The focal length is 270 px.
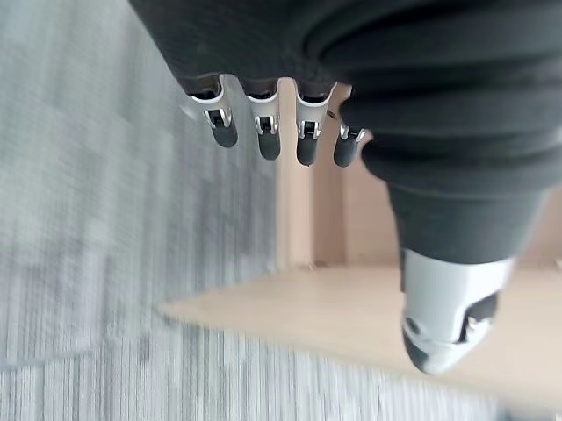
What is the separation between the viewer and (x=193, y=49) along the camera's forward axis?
7.6cm

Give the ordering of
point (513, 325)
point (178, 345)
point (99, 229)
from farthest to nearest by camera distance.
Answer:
point (178, 345)
point (99, 229)
point (513, 325)

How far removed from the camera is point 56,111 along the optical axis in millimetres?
539

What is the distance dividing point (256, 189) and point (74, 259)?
0.514 m

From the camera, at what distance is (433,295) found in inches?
3.01

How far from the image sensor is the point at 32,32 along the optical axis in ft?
1.702

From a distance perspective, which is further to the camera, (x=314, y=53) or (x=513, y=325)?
(x=513, y=325)

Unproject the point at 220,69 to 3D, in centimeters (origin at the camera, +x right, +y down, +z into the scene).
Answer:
(-2.0, -4.7, 8.4)

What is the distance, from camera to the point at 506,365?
21.8cm

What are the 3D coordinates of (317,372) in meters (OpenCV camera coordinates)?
(0.111, 0.546, 1.029)

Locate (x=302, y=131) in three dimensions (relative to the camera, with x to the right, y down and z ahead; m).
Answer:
(0.009, -0.056, 0.163)

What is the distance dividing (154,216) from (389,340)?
57.5 centimetres

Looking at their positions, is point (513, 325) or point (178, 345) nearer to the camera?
point (513, 325)

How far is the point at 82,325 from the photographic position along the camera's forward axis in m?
0.535

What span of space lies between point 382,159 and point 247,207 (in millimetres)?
807

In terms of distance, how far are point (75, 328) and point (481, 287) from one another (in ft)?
2.188

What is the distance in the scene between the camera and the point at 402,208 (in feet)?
0.236

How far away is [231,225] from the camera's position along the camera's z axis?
0.810m

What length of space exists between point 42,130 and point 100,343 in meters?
0.426

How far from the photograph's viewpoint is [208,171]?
0.772 metres

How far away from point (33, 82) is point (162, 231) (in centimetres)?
36.6

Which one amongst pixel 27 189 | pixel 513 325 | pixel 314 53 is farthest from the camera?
pixel 27 189

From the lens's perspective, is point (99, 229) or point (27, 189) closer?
point (27, 189)
